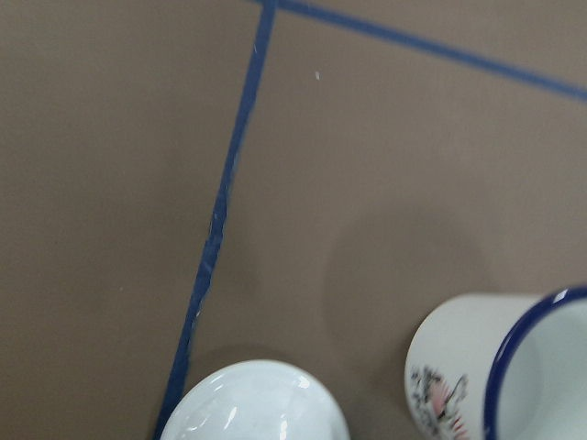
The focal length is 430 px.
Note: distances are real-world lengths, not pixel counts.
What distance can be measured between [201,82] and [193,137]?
0.037 metres

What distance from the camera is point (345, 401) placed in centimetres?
25.9

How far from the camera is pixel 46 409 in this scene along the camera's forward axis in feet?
0.770

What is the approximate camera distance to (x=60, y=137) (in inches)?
10.04

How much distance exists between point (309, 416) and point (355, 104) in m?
0.199

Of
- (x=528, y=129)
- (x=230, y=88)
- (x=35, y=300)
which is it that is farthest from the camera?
(x=528, y=129)

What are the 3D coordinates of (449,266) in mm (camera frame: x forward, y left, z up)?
(281, -103, -29)

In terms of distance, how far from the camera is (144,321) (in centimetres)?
24.8

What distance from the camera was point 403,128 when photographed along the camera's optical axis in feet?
0.946

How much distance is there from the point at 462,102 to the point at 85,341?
0.287 metres

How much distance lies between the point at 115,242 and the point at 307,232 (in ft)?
0.380

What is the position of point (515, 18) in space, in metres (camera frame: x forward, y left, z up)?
(0.313, -0.164, 0.150)

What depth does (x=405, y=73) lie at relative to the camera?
0.294 meters

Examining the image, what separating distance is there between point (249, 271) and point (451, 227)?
0.138m

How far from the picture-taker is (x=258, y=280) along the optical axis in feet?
0.857

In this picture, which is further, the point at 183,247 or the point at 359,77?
the point at 359,77

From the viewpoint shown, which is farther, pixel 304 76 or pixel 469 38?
pixel 469 38

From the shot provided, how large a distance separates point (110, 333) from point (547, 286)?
11.11 inches

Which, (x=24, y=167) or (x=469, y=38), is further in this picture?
(x=469, y=38)

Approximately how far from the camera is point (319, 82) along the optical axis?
0.931 ft

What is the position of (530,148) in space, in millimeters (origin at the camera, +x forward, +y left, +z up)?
(301, -168, 52)

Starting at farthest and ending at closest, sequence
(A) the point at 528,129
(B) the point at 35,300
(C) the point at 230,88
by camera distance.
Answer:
(A) the point at 528,129, (C) the point at 230,88, (B) the point at 35,300

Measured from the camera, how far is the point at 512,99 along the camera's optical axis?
0.304 metres
